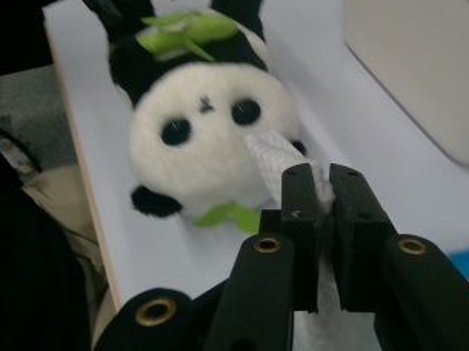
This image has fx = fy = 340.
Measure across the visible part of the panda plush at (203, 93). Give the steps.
Real size ≈ 15.4 cm
Edges: (190, 11), (222, 204)
Size in pixels = √((222 − 190)² + (204 − 11)²) = 196 px
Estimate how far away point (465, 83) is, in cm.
24.7
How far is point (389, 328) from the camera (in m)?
0.070
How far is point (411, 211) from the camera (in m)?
0.289
